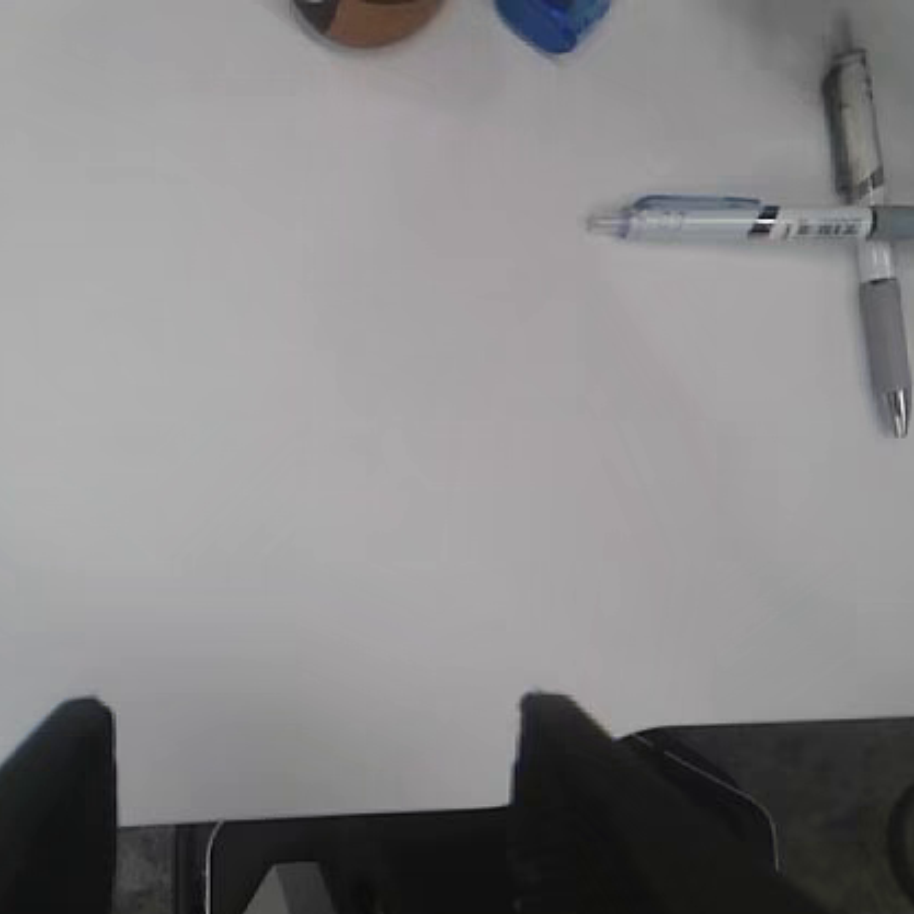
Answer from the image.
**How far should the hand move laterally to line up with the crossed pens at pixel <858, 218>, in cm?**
For the crossed pens at pixel <858, 218>: 18.7 cm to the right.

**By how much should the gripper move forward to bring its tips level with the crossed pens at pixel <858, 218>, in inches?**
Roughly 11.0 in.

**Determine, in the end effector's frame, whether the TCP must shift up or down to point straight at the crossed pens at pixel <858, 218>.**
For pointing at the crossed pens at pixel <858, 218>, the required vertical shift in the gripper frame is up.

